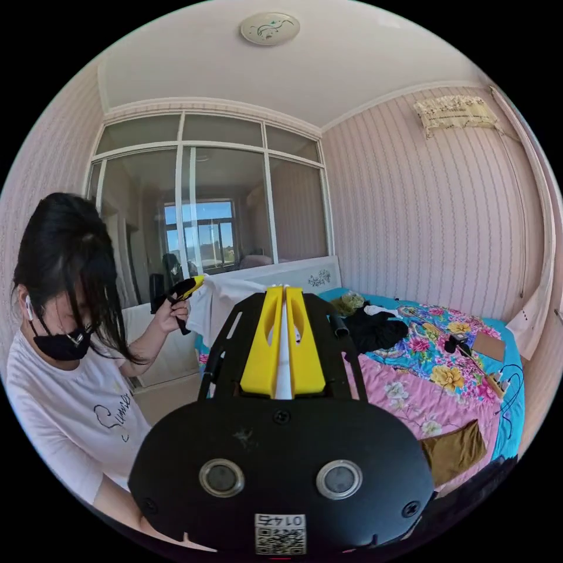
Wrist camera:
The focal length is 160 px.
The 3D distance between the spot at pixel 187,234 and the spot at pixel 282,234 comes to 1.24 m.
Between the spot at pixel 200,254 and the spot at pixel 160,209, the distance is 0.72 m.
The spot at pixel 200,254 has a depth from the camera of 1.68 m.
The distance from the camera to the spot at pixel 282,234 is 2.21 m.
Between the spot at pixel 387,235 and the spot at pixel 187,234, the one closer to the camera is the spot at pixel 187,234.
